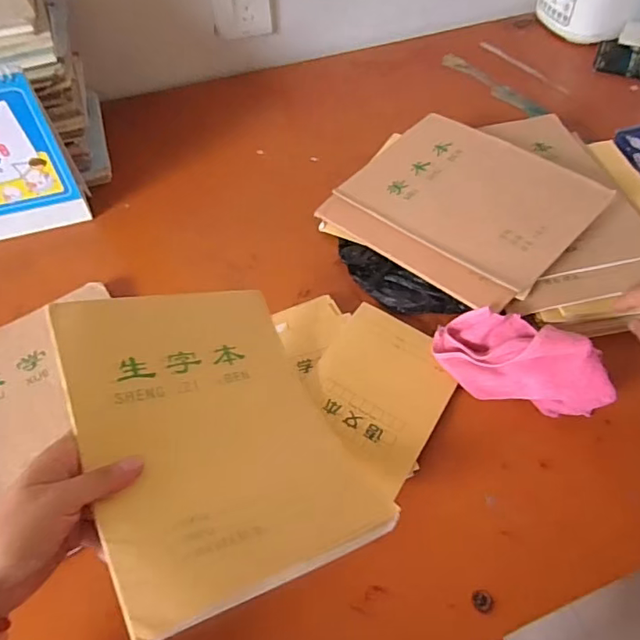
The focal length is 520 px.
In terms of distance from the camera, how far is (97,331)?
0.410 metres

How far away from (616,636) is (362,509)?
915mm

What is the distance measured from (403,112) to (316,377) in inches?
17.82

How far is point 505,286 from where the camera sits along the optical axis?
0.493 metres

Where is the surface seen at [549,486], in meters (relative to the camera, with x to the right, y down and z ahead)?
(0.199, 0.144, 0.437)

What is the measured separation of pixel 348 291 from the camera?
565 mm

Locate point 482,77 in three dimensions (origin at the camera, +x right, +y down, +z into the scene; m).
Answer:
(0.253, -0.375, 0.795)

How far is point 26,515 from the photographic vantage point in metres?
0.318

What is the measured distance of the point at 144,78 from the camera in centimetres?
80.8

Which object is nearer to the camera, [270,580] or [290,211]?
[270,580]

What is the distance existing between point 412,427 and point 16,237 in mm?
521

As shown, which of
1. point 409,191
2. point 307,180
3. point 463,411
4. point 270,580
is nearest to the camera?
point 270,580

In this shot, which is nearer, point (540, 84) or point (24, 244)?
point (24, 244)

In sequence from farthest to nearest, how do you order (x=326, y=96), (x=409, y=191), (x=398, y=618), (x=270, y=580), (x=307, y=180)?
(x=326, y=96)
(x=307, y=180)
(x=409, y=191)
(x=398, y=618)
(x=270, y=580)

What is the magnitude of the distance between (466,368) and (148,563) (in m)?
0.305

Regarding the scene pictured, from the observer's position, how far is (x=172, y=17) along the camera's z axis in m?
0.768

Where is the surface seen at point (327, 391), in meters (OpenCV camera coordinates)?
(0.008, 0.065, 0.473)

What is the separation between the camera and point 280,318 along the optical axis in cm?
53.9

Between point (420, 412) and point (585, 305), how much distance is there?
0.623ft

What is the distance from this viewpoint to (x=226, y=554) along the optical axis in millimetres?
333

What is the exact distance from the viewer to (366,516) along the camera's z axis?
377mm

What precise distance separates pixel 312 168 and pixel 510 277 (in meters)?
0.320

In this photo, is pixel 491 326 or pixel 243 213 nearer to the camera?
pixel 491 326
